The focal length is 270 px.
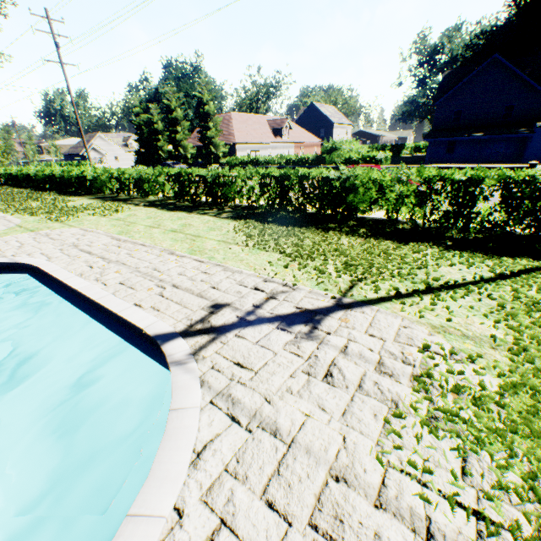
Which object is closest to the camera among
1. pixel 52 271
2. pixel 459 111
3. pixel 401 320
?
pixel 401 320

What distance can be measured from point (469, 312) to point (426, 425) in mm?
2580

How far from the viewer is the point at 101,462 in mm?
5371

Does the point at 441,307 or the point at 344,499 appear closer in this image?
the point at 344,499

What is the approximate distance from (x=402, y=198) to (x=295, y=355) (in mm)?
6922

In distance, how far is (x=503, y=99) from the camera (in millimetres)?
31344

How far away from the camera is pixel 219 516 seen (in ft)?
6.82

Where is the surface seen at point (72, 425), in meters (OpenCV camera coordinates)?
(-4.51, 3.53, 6.15)

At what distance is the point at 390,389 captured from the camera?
10.1ft

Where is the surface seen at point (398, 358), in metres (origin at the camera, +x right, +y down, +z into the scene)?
(1.66, 1.15, 3.51)

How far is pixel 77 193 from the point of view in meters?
21.1

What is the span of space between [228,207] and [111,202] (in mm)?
8318

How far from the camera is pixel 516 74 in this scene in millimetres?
30125

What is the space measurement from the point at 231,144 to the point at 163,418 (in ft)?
121

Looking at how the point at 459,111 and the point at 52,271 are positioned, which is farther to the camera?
the point at 459,111

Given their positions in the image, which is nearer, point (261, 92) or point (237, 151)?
point (237, 151)

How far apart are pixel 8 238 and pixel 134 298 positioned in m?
8.36

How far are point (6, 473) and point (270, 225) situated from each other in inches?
348

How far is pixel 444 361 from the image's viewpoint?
3.44 metres

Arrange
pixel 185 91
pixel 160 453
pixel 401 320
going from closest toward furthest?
pixel 160 453 → pixel 401 320 → pixel 185 91

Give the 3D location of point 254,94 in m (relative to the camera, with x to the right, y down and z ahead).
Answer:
(-3.24, -36.55, 56.09)

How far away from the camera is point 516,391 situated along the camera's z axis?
9.68ft

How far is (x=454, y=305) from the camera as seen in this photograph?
4598mm
